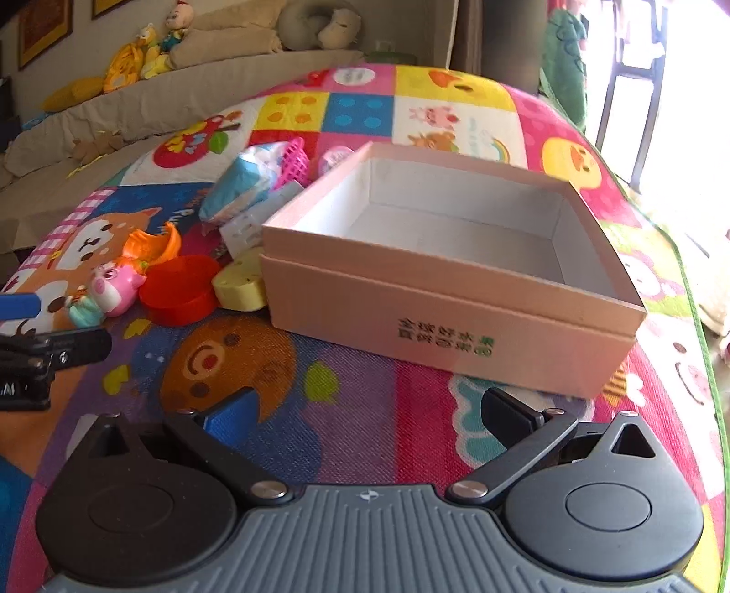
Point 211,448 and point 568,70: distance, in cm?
160 centimetres.
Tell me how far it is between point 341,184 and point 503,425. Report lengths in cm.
21 centimetres.
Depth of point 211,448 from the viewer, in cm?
7 centimetres.
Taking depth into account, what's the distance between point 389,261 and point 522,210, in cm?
21 centimetres.
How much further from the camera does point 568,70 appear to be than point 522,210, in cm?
66 centimetres.
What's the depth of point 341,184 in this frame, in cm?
25 centimetres.
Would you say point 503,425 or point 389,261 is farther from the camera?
Point 389,261.
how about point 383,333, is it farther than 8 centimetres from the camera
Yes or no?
Yes.
